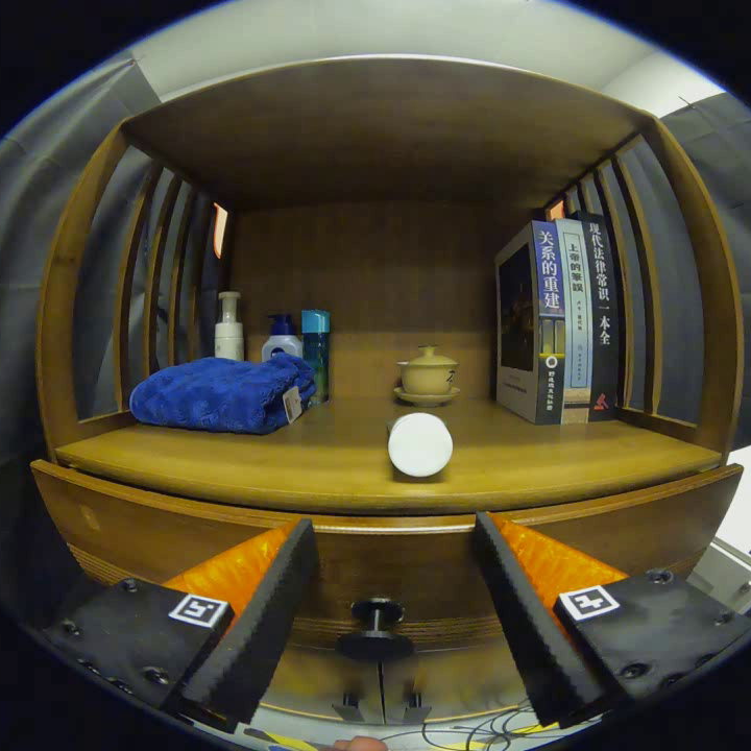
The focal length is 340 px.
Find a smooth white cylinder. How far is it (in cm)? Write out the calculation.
Pixel: (420, 445)
Edges: (387, 446), (453, 446)
Apparent size = 453 - 387 = 66 px
True size ≈ 3.8 cm
Depth = focal length * true size / apparent size = 340 * 3.8 / 66 = 19.6 cm
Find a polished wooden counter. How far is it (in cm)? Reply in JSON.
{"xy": [552, 469], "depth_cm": 19.9}
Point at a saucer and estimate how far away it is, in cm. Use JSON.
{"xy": [427, 400], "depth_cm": 44.5}
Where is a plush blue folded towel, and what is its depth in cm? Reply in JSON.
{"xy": [219, 393], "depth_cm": 28.4}
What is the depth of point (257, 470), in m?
0.199
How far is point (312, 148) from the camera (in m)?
0.317
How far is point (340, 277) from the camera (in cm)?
51.6
